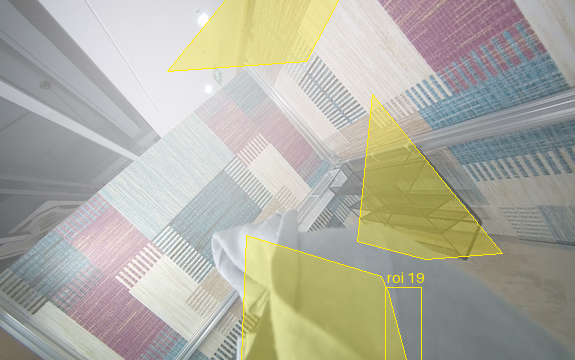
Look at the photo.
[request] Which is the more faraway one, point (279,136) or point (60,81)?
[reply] That's point (60,81).
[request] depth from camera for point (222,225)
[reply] Looks like 74.9 centimeters.
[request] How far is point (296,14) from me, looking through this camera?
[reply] Estimated at 52.6 centimeters.
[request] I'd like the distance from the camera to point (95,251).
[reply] That's 62.2 centimeters.
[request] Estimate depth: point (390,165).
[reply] Depth: 62.2 centimeters.
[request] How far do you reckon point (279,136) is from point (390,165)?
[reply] Close to 43.6 centimeters.
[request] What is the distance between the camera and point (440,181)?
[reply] 61.8 centimeters or so.
